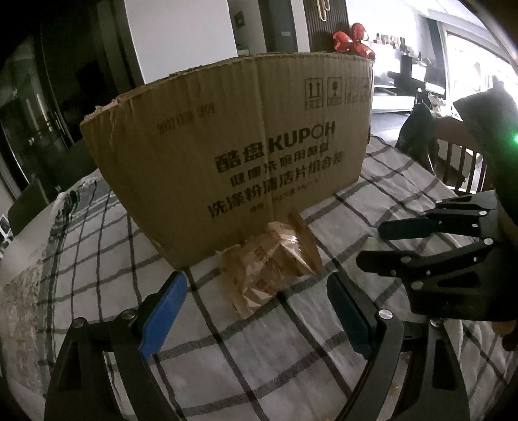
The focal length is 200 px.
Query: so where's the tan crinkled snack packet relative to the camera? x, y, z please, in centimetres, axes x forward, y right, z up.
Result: (13.3, 0.8, -3.3)
